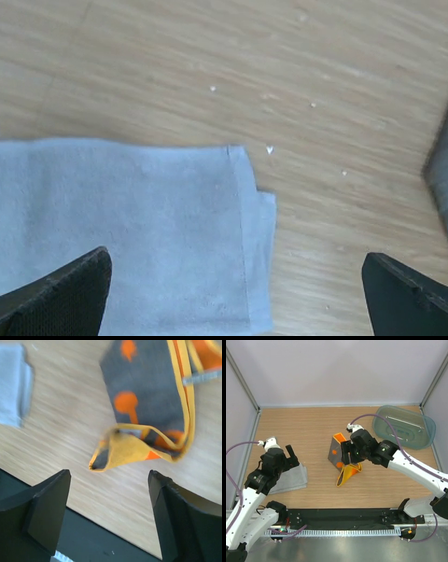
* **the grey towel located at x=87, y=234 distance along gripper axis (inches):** 3.8
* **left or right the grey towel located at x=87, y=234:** left
